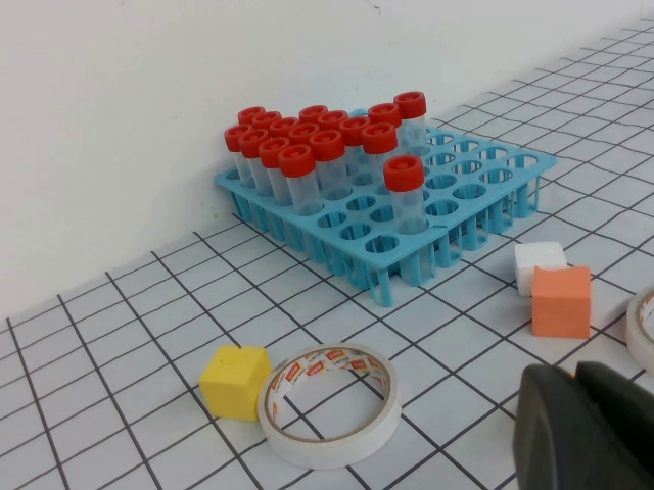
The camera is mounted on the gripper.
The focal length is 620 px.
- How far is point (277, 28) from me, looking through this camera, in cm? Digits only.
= 62.4
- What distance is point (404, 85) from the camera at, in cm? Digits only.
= 74.7
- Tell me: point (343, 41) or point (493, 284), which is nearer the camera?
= point (493, 284)
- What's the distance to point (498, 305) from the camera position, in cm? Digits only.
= 47.3
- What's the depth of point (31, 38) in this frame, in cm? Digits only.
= 50.2
